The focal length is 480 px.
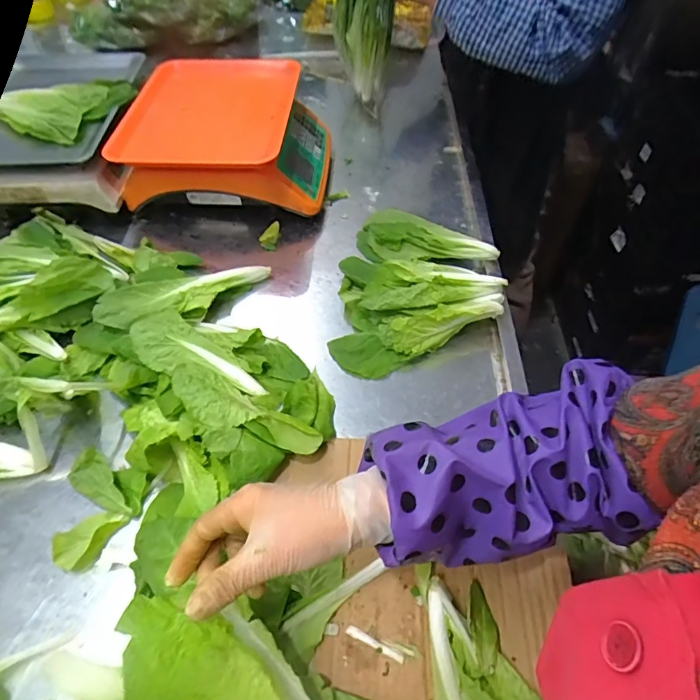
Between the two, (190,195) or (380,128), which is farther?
(380,128)

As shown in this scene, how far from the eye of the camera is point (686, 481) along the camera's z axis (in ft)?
0.859

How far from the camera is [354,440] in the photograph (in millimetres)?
497

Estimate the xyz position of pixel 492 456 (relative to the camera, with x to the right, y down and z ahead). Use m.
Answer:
(0.095, 0.071, 0.318)

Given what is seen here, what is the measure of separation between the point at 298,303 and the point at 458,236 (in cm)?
23.4

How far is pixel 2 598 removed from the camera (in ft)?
1.356

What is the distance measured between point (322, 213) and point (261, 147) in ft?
0.444

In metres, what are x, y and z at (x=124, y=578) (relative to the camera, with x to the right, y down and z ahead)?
(-0.203, 0.206, 0.429)

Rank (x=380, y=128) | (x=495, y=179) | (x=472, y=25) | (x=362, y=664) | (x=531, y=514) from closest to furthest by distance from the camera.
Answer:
(x=531, y=514) < (x=362, y=664) < (x=472, y=25) < (x=380, y=128) < (x=495, y=179)

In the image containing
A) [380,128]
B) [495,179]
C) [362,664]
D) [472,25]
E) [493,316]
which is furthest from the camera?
[495,179]

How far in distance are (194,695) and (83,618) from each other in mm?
183

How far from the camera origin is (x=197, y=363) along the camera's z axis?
519 mm

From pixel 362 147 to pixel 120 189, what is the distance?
41.9 cm

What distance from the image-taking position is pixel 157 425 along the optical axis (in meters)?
0.472

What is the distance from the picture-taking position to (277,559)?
301 millimetres

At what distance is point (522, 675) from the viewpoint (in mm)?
361

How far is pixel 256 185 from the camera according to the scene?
641mm

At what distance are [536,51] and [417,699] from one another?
0.755 m

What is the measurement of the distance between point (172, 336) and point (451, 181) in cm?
49.0

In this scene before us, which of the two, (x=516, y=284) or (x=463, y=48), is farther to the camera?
(x=516, y=284)

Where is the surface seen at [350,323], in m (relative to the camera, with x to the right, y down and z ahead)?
(0.000, -0.033, 0.595)

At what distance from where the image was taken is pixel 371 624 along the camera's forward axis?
1.315ft

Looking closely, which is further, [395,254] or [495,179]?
[495,179]
